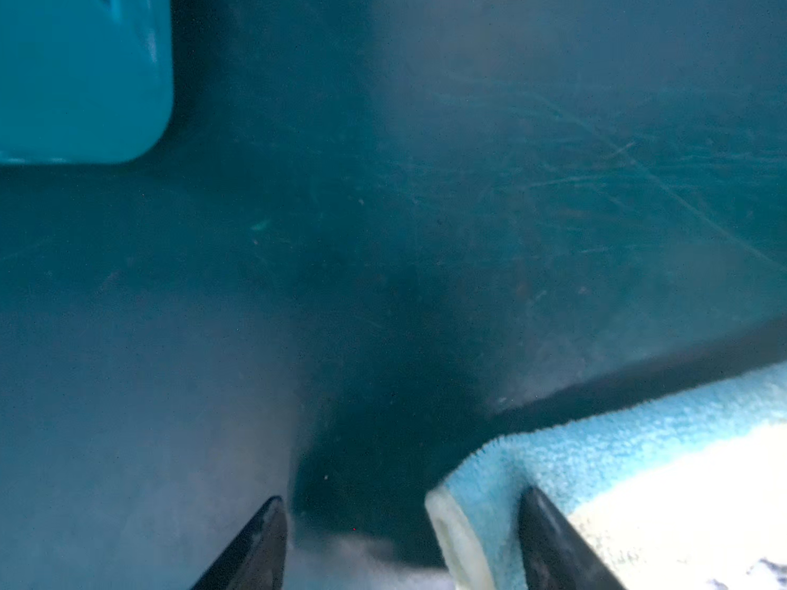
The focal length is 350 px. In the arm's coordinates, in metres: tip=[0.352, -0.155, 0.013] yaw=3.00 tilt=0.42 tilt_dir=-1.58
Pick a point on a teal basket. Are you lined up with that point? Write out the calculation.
Teal basket: at (35, 44)
Going straight down, the gripper lands at: (398, 491)
Gap right in the image ≈ -0.051 m
Gap up in the image ≈ 0.089 m
Image right, in the arm's axes = (cos(yaw), sin(yaw)) = (cos(3.00), sin(3.00)) = (-0.990, 0.141)
Image up, in the arm's axes = (-sin(yaw), cos(yaw)) = (-0.141, -0.990)
Move = gap right × image right + gap up × image up = -0.051 × (-0.990, 0.141) + 0.089 × (-0.141, -0.990) = (0.038, -0.095) m
Target = tip + move = (0.352, -0.155) + (0.038, -0.095) = (0.390, -0.250) m
Length of the move = √(0.038² + (-0.095)²) = 0.102 m
Lined up (within 0.02 m)? 0.102 ≥ 0.02, so no
